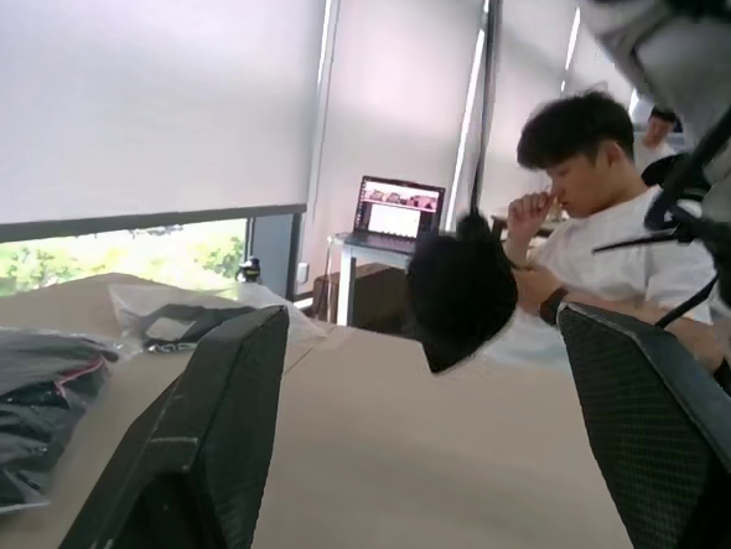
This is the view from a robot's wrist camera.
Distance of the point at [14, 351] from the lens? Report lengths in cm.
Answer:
Approximately 34.1 cm
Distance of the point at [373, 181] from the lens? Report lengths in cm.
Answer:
Approximately 156.3 cm
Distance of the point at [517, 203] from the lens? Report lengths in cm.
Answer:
Approximately 96.6 cm
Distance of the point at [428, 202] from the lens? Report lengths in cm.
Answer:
Approximately 154.7 cm
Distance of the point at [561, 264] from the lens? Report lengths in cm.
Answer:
Approximately 93.7 cm
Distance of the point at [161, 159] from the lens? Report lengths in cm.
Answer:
Approximately 92.3 cm
